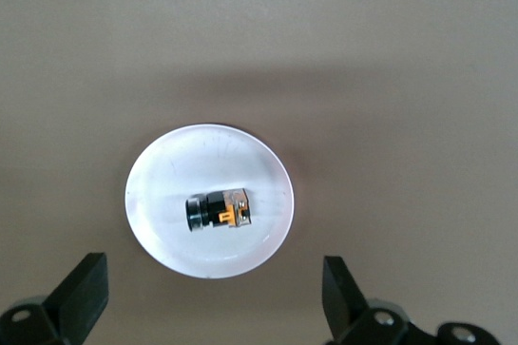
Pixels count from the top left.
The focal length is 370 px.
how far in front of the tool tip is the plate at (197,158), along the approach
9.6 inches

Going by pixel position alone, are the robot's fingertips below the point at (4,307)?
no

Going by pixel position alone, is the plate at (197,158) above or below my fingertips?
above

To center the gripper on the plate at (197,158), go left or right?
left

